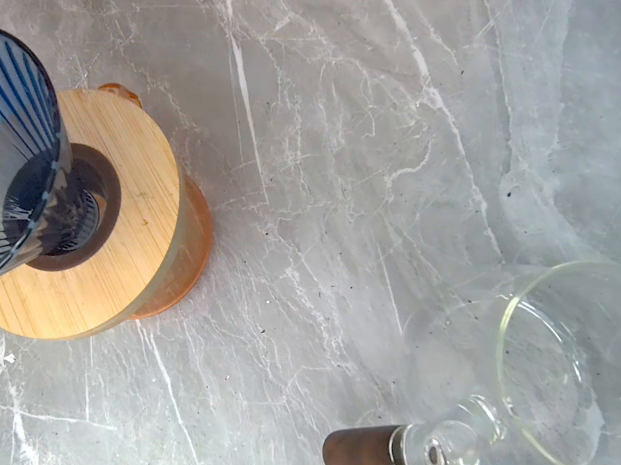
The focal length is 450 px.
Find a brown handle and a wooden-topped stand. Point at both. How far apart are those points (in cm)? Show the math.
Brown handle: pixel (358, 452), depth ≈ 20.5 cm
Wooden-topped stand: pixel (68, 295), depth ≈ 20.5 cm
Gap in the image plane ≈ 15.0 cm
Depth gap = 20.5 − 20.5 = 0.0 cm
Straight-line distance = √(gap in the image plane² + depth gap²) = √(15.0² + 0.0²) = 15.0 cm
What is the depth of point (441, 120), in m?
0.307
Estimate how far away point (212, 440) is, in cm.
27.9
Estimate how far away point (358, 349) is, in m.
0.279
